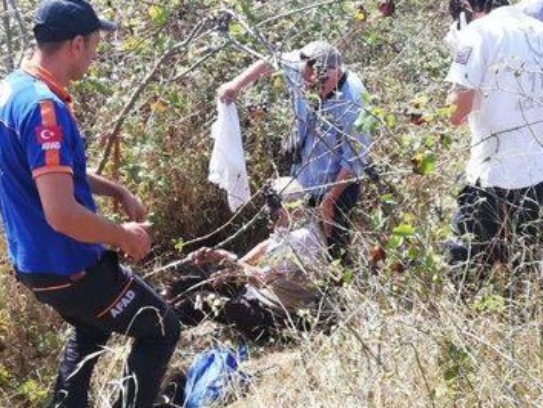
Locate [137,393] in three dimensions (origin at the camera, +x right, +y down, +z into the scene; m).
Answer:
(-0.45, 0.63, 2.50)

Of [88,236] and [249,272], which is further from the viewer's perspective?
[249,272]

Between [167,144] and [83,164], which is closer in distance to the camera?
[83,164]

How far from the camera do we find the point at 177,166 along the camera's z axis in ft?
13.2

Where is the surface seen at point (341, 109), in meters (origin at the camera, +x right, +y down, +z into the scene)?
(0.30, -0.41, 3.24)

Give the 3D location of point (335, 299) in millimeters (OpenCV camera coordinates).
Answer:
(242, 364, 2845)

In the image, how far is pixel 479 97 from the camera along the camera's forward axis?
285cm

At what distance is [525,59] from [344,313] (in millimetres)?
1162

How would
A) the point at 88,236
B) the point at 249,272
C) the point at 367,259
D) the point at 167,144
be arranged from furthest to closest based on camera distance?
the point at 167,144
the point at 249,272
the point at 367,259
the point at 88,236

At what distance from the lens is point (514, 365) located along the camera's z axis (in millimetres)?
1833

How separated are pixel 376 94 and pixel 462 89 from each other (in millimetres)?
1600

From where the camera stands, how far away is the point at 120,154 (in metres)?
3.55

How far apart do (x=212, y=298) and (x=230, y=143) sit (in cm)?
72

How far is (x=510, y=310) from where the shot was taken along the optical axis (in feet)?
8.13

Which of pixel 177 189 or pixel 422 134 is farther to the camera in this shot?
pixel 177 189

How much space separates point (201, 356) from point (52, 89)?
1308 mm

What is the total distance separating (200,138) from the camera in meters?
4.13

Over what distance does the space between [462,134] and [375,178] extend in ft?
3.28

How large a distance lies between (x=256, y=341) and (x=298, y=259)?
0.96m

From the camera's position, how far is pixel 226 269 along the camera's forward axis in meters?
3.44

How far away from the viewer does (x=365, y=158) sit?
129 inches

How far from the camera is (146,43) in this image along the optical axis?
3672 mm

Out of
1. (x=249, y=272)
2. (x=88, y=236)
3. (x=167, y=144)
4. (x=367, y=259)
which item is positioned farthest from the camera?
(x=167, y=144)
